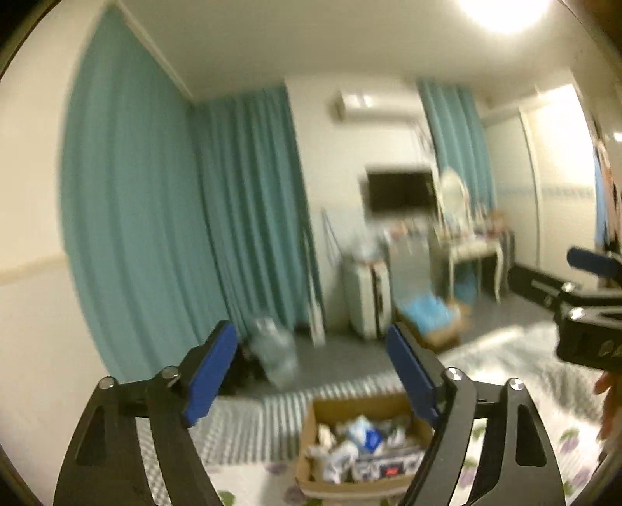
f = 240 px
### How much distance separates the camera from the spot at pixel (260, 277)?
Looks like 2.16 metres.

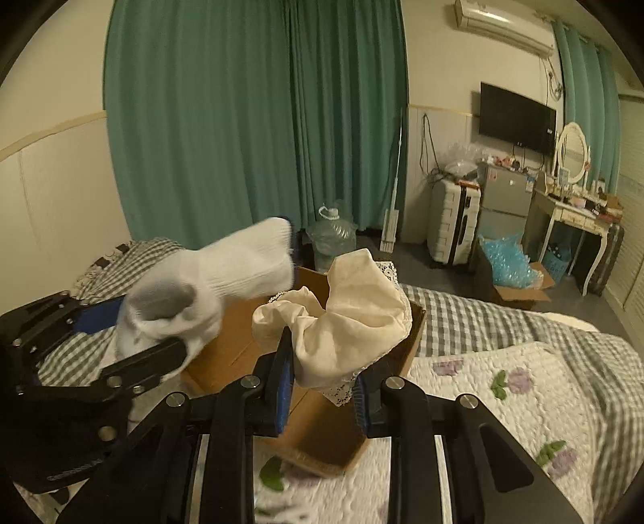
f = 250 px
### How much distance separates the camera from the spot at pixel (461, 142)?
Looks like 1.47 metres.

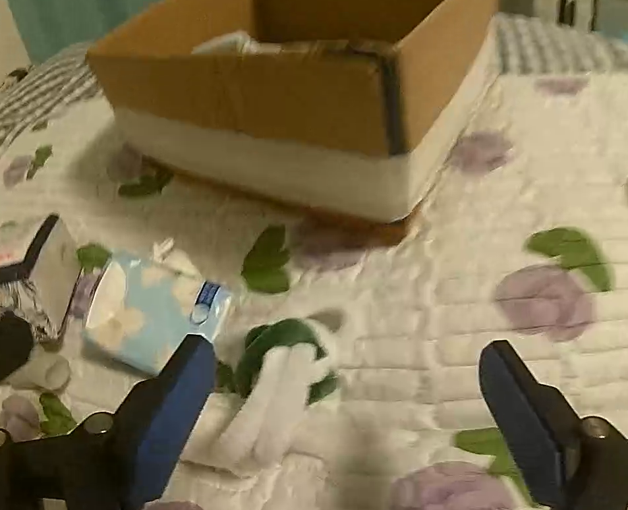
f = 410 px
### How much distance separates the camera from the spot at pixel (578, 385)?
Looks like 0.14 metres.

